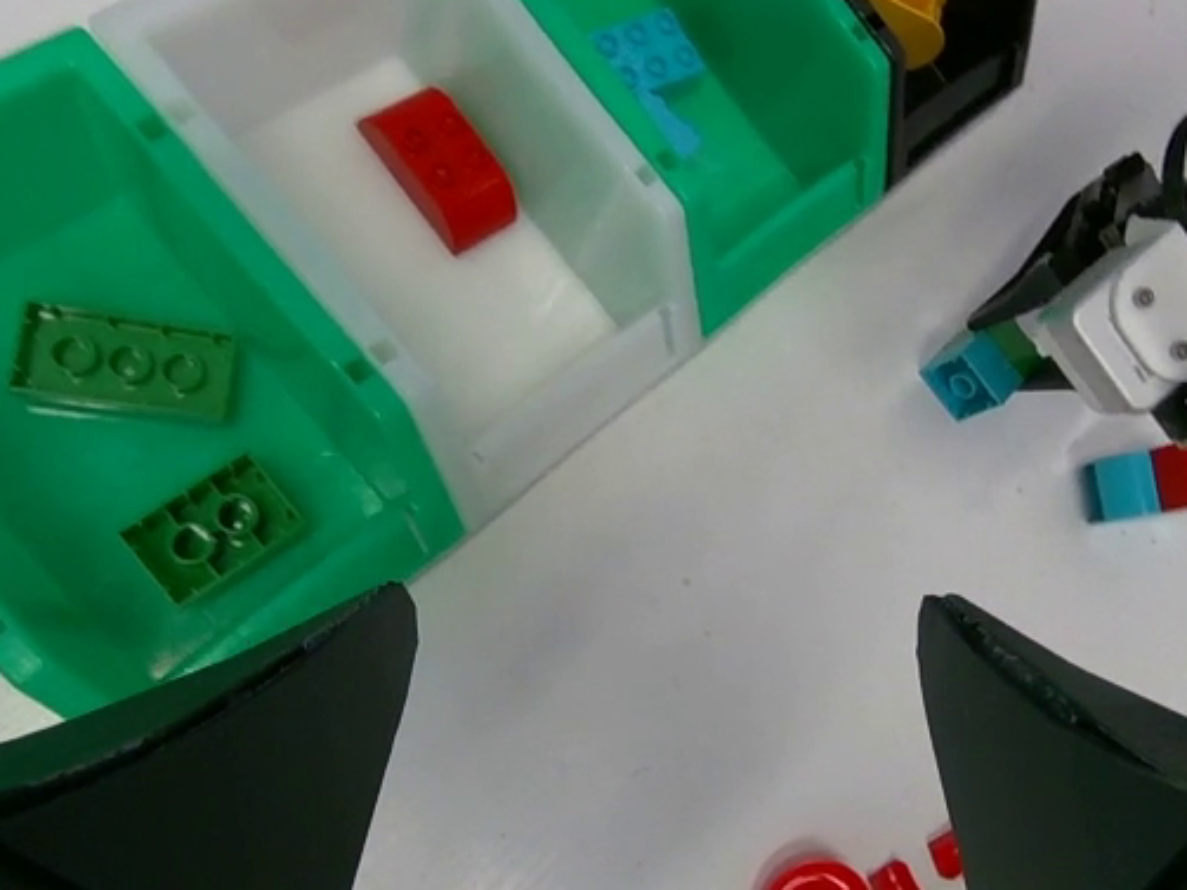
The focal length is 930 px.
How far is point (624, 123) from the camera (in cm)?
31.9
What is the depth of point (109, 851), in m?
0.07
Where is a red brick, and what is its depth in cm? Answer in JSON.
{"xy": [440, 168], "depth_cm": 34.9}
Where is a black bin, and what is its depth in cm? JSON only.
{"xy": [985, 34], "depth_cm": 45.5}
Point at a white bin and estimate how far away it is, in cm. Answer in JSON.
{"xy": [208, 46], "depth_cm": 28.8}
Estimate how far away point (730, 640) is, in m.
0.39
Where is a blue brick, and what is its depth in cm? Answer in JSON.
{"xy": [647, 57], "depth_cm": 39.4}
